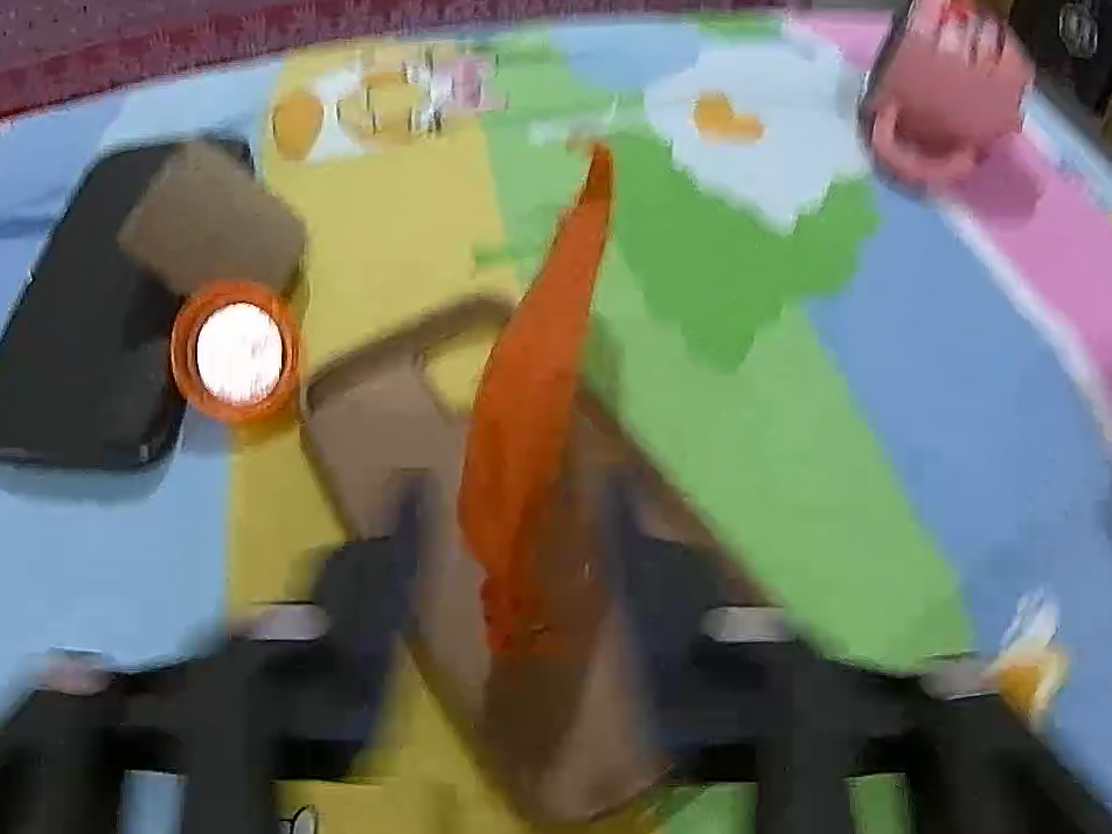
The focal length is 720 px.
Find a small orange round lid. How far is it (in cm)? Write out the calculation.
Pixel: (236, 335)
Edge pixels: (234, 280), (234, 423)
Span in pixels = 423 − 280 = 143 px
Real span ≈ 4.2 cm
Depth = focal length × real span ÷ span in pixels = 720 × 4.2 ÷ 143 = 21.1 cm
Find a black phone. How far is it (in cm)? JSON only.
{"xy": [75, 388], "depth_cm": 19.9}
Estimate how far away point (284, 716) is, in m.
0.064
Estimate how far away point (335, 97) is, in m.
0.318
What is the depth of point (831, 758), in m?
0.054
